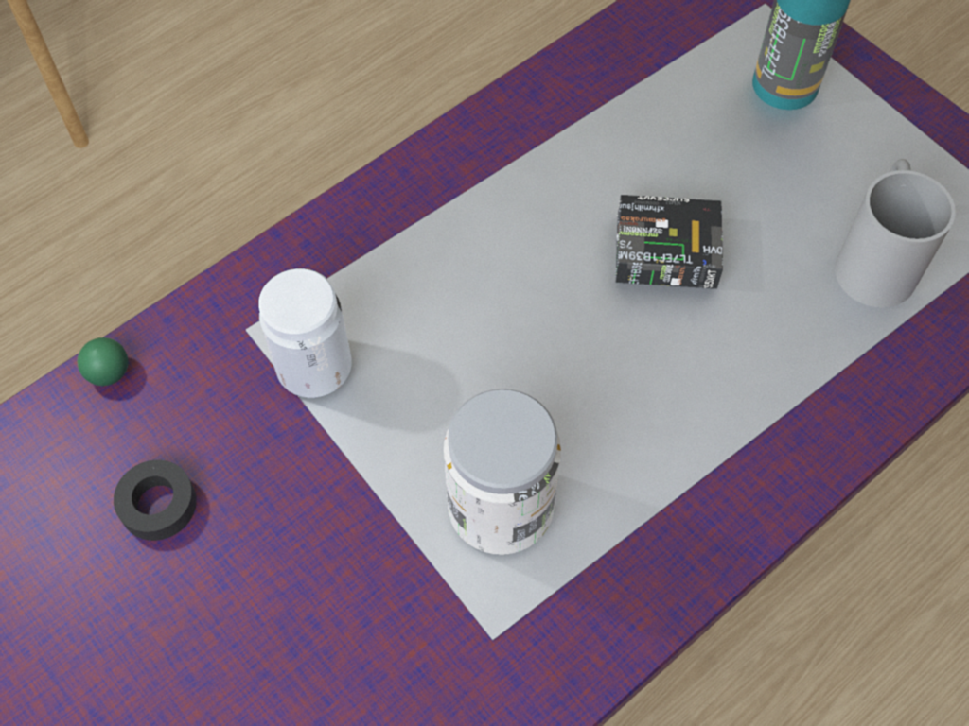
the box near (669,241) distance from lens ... 102.6 cm
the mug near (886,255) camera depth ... 96.9 cm
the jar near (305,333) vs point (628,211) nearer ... the jar near (305,333)
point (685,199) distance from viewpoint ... 104.7 cm
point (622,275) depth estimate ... 103.2 cm
